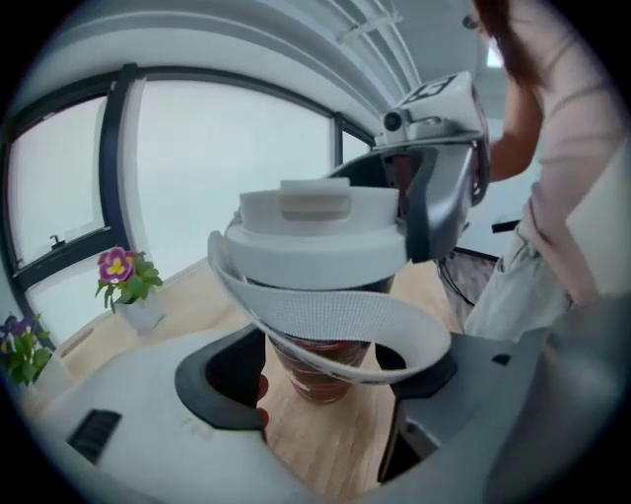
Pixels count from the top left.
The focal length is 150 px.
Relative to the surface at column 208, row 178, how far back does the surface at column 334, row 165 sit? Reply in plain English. Estimated 27.1 inches.
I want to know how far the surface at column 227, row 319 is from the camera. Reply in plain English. The depth is 8.8 inches.
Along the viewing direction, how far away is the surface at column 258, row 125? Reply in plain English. About 31.1 inches.
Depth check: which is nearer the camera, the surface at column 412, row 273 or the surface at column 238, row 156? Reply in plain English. The surface at column 412, row 273 sits closer.
